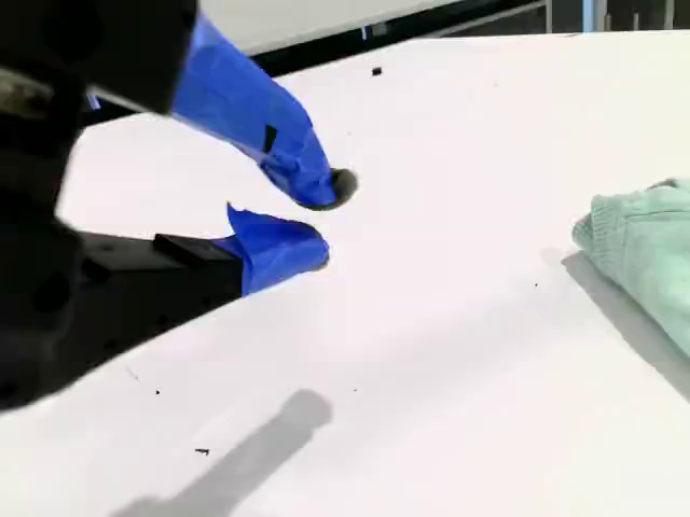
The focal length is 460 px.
**If I'm looking through this camera, how far away is the spot at pixel [311, 280]? Reply in plain English.**
The spot at pixel [311, 280] sits 21.7 centimetres from the camera.

**What depth does the camera see the spot at pixel [169, 487] at? Reply in plain English.**
The depth of the spot at pixel [169, 487] is 13.1 centimetres.

**distance from camera to the spot at pixel [4, 491]? Reply in plain English.**
The spot at pixel [4, 491] has a depth from the camera of 14.2 centimetres.

**what is distance of the spot at pixel [109, 502] to the camera
Reply in plain English.**
Measured from the camera, the spot at pixel [109, 502] is 13.1 centimetres away.

